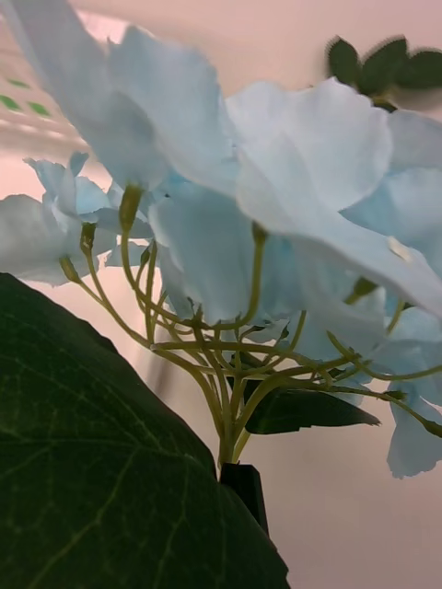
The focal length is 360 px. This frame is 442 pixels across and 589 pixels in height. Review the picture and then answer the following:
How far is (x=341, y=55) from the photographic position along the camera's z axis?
11.97 inches

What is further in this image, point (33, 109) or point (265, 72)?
point (265, 72)

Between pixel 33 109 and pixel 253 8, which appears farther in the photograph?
pixel 253 8

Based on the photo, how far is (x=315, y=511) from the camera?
0.986 feet

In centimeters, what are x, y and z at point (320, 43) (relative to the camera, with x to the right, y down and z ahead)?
(8.8, -21.9, 31.0)

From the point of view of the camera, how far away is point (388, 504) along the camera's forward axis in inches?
11.73

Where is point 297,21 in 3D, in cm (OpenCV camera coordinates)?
(6.9, -23.9, 31.2)

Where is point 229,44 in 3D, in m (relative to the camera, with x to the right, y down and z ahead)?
(0.009, -0.220, 0.314)

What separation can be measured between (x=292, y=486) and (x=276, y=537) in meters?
0.045

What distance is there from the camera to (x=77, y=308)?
1.005 feet

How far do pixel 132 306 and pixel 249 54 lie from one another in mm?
242

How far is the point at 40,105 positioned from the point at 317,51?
0.234 m

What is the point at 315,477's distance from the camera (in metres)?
0.301

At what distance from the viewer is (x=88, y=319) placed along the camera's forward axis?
30.6 cm

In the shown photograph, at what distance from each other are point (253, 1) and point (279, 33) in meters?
0.037

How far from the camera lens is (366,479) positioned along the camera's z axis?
29.9 centimetres

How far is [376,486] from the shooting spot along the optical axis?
299mm

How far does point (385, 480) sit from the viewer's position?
299 mm

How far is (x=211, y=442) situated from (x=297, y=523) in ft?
0.325
